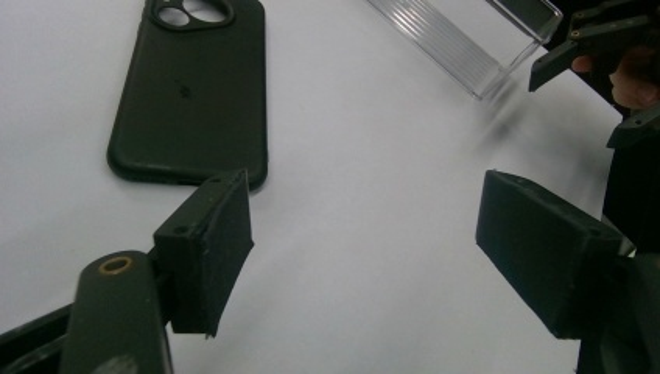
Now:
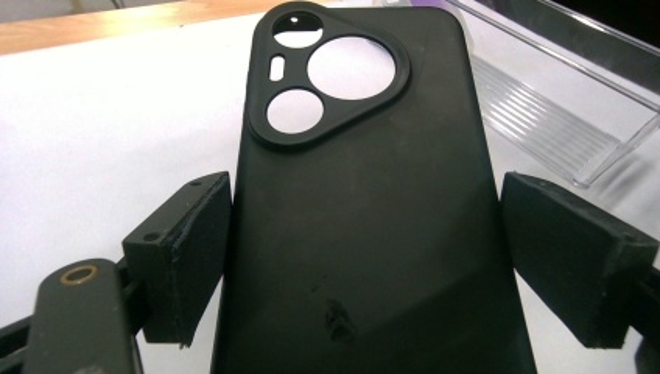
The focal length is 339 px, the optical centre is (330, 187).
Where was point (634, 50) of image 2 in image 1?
out of view
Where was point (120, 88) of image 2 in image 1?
out of view
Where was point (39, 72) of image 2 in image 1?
out of view
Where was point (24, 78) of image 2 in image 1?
out of view
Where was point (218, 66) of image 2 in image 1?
out of view
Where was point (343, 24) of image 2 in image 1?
out of view
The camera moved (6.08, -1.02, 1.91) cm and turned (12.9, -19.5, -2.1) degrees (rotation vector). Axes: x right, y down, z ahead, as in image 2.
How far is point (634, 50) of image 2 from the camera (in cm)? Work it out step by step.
Match in image 1: out of view, so can't triangulate
Estimated depth ≈ 27.1 cm
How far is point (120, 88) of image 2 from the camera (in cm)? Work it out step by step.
Match in image 1: out of view, so can't triangulate
Estimated depth ≈ 25.8 cm
